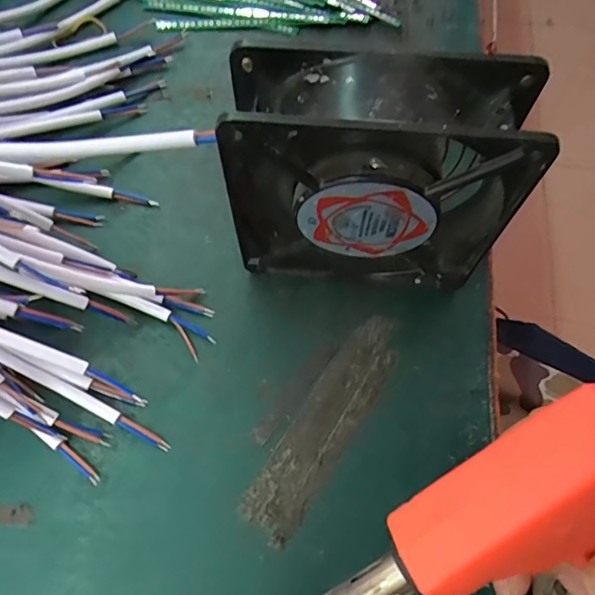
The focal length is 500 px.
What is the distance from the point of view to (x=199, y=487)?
0.238 m

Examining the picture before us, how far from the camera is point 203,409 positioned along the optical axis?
253 mm

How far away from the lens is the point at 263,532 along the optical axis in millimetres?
231

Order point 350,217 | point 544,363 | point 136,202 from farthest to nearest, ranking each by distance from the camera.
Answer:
point 544,363 → point 136,202 → point 350,217

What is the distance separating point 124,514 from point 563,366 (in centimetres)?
35.3

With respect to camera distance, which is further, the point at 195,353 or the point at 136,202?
the point at 136,202

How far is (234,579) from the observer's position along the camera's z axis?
22.3 centimetres

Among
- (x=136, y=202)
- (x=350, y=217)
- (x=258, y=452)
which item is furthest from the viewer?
(x=136, y=202)

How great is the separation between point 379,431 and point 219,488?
0.270 ft

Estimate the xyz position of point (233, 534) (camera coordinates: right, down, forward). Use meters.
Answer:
(-0.029, 0.109, 0.230)

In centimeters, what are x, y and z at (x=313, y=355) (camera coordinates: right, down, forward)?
(0.8, 3.1, 26.5)

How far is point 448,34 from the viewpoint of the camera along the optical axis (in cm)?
35.2

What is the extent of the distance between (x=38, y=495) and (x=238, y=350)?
0.116 m

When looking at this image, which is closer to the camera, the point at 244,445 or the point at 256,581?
the point at 256,581

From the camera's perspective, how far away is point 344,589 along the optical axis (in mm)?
167

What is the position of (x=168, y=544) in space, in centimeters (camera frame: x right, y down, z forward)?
(-5.9, 11.3, 22.9)

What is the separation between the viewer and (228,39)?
1.173 feet

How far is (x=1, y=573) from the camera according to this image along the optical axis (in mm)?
224

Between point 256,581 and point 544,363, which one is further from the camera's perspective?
point 544,363

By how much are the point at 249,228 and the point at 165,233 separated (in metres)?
0.074

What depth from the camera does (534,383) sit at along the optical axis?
1.296ft

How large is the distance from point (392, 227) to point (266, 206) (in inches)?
2.62

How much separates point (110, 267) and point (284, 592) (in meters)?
0.178
